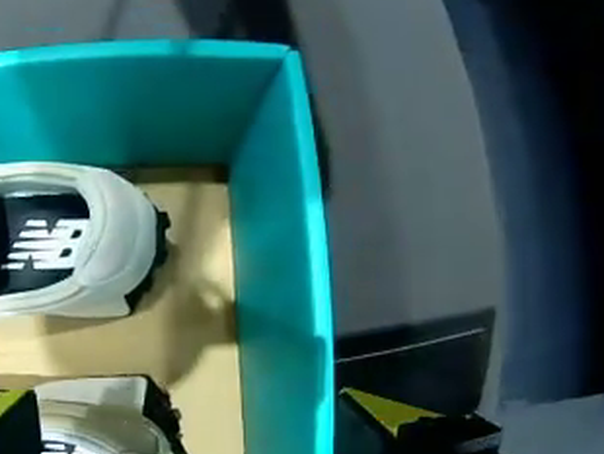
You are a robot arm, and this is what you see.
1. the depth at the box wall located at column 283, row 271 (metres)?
Approximately 0.199 m.
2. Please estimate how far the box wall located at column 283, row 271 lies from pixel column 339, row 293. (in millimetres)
Approximately 138 mm.
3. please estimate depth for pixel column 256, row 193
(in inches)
Approximately 9.2 in.
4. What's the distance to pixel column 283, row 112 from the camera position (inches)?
Approximately 7.2 in.
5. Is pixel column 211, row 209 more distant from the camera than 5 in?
Yep.
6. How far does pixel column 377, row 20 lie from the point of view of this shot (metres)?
Approximately 0.380 m.
